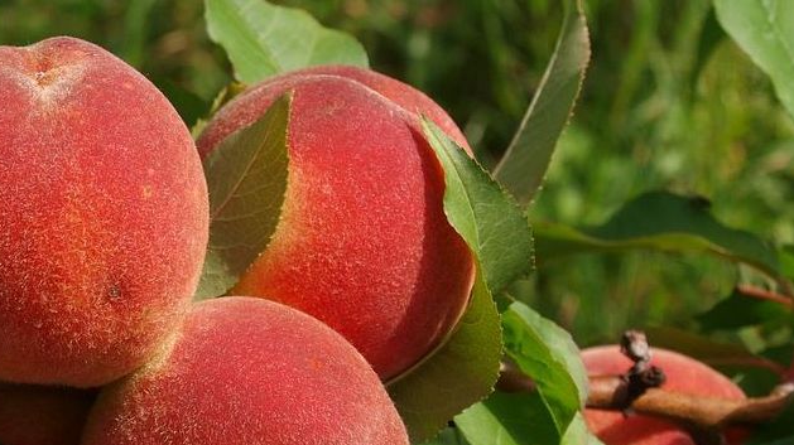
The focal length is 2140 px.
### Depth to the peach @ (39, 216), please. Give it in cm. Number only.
43.1

